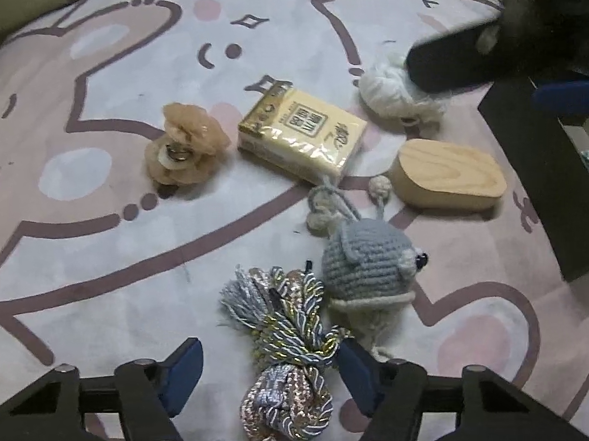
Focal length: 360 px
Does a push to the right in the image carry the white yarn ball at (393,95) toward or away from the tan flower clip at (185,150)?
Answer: away from
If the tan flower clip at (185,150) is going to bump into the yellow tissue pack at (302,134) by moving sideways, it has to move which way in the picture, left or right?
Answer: right
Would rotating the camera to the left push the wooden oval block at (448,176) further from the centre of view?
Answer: yes
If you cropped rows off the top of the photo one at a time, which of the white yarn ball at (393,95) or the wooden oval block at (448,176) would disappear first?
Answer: the white yarn ball
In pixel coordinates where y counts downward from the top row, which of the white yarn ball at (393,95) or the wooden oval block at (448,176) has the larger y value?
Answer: the wooden oval block
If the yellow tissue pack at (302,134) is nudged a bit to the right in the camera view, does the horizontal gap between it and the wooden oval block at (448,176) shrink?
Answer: yes
